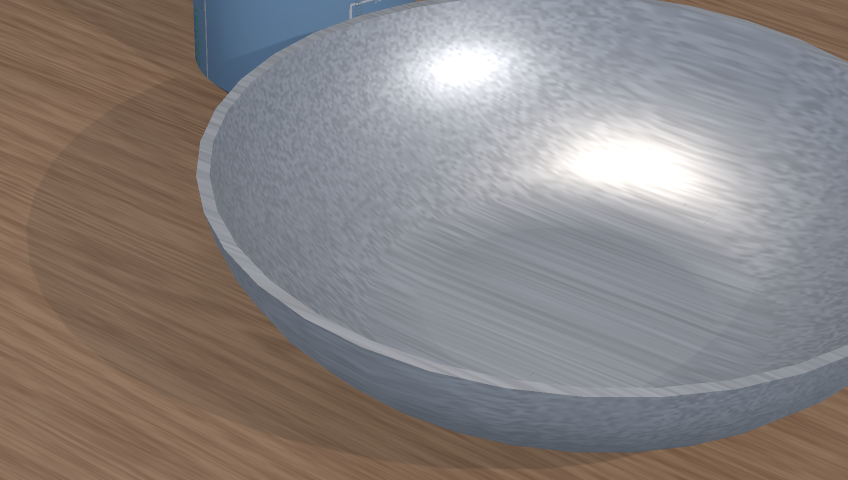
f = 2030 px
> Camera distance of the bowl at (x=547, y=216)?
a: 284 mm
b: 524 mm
b
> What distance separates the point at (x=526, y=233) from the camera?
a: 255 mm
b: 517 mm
b
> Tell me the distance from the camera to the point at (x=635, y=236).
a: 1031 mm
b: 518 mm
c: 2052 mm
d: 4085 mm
b
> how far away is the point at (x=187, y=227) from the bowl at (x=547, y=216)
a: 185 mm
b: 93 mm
b
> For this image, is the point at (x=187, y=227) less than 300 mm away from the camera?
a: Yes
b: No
b
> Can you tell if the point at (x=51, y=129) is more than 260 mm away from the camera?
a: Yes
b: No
a
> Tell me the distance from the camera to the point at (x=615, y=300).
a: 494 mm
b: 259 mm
a
